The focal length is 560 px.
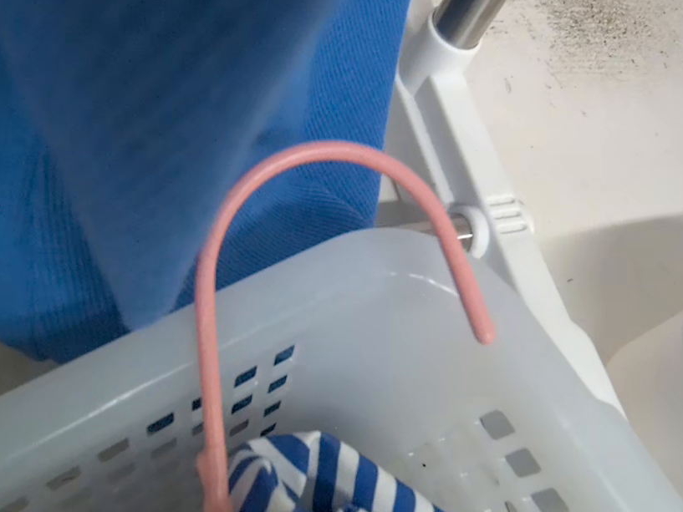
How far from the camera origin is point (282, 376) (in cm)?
13.5

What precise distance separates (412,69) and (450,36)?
0.88 inches

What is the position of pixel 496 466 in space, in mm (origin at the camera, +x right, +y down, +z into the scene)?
(38, 50, 140)

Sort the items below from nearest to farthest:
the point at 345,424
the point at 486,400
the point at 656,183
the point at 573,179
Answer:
the point at 486,400, the point at 345,424, the point at 573,179, the point at 656,183

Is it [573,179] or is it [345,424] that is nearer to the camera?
[345,424]

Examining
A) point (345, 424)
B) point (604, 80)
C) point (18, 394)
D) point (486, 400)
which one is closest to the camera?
point (18, 394)

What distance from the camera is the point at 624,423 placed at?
132 mm

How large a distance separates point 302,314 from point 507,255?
0.131m

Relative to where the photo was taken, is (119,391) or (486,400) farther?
(486,400)

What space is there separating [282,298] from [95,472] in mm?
51

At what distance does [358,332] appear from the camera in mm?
138

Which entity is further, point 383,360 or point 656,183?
point 656,183

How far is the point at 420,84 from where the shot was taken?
0.872 ft

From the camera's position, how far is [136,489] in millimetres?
121

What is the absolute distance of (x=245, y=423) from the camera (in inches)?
5.51

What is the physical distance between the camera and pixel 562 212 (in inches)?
12.46

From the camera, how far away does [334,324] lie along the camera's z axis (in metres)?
0.132

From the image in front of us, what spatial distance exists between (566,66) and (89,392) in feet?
1.178

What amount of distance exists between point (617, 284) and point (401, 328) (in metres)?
0.212

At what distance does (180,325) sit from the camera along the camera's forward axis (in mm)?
111

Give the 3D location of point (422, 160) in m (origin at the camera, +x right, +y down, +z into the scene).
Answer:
(0.035, -0.039, 0.262)

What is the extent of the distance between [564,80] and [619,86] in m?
0.043

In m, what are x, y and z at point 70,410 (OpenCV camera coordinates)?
(-0.049, 0.026, 0.097)
